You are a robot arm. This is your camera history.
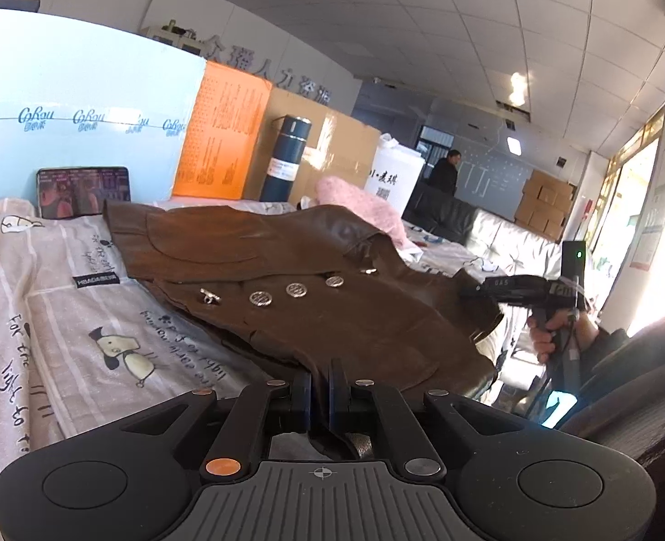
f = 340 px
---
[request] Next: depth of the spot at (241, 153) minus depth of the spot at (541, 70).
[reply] That's about -176.9 centimetres.
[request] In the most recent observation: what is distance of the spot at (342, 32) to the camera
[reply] Somewhere near 355.9 centimetres.
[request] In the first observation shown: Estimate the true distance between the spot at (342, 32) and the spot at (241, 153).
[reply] Roughly 400.9 centimetres in a straight line.
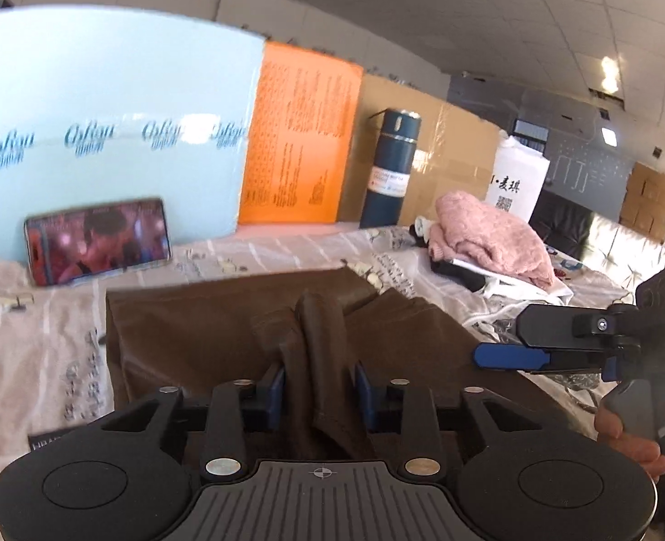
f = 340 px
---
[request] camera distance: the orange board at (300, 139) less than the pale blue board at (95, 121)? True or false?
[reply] false
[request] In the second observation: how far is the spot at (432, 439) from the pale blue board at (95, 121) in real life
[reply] I'd say 36.2 centimetres.
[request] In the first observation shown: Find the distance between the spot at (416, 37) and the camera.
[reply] Close to 307.5 centimetres.
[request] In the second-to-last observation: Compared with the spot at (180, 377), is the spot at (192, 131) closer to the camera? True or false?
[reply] false
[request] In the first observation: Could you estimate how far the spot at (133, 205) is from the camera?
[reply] Depth: 38.9 centimetres.
